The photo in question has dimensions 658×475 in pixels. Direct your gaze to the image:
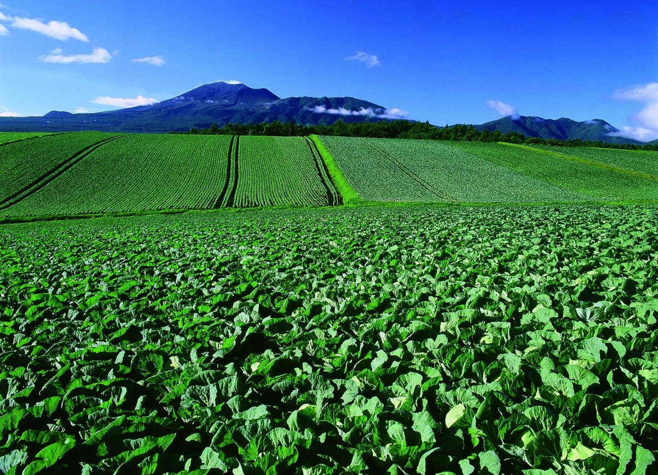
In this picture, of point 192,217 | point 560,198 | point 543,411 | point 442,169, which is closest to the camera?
point 543,411

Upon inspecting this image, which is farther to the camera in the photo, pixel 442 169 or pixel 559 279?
pixel 442 169

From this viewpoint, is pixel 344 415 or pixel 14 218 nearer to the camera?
pixel 344 415

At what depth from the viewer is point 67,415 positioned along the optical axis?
373cm

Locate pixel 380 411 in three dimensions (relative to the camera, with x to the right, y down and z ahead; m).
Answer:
(0.42, 1.43, 3.19)

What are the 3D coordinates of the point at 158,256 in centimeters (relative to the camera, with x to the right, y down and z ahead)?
(-541, 59, 1231)

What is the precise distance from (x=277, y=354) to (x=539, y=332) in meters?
3.18

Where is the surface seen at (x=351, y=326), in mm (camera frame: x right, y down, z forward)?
(323, 1261, 5520)

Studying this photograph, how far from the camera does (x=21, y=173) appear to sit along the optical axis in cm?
5625

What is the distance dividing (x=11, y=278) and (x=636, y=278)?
587 inches

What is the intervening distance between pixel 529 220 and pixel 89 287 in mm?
17040

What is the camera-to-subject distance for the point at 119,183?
56.3 metres

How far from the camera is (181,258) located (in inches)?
471

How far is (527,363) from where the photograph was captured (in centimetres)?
392

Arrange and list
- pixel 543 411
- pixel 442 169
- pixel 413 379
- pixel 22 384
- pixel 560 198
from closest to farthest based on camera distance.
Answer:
pixel 543 411, pixel 413 379, pixel 22 384, pixel 560 198, pixel 442 169

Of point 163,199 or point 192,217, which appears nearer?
point 192,217

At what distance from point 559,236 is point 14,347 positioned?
13.9 meters

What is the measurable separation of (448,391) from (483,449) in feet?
1.75

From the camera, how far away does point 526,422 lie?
9.69ft

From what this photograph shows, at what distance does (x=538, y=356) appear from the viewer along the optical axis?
13.0 ft

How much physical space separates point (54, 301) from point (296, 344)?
18.9 feet

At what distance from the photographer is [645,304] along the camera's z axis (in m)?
5.21

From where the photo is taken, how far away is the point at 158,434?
3.28m
